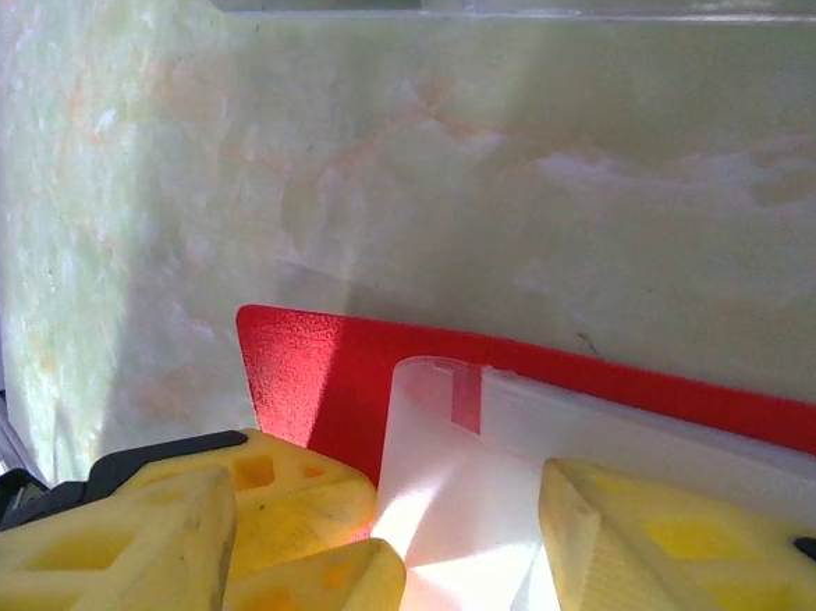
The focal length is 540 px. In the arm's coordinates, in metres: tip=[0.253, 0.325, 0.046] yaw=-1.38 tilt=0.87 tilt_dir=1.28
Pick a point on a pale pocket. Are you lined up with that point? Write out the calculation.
Pale pocket: at (485, 501)
Spot straight below the gripper: (484, 444)
Error right in the picture: about 0.001 m
Error up in the picture: about -0.012 m
Picture right, in the arm's axes = (cos(yaw), sin(yaw)) = (cos(-1.38), sin(-1.38)) = (0.190, -0.982)
Picture up, in the arm's axes = (-sin(yaw), cos(yaw)) = (0.982, 0.190)
Move = error right * picture right + error up * picture up = 0.001 * (0.190, -0.982) + (-0.012) * (0.982, 0.190) = (-0.012, -0.003) m
Goal = tip + move = (0.253, 0.325) + (-0.012, -0.003) = (0.241, 0.322) m
Length of the move = sqrt((-0.012)^2 + (-0.003)^2) = 0.012 m
Lined up (within 0.02 m)? 0.012 < 0.02, so yes
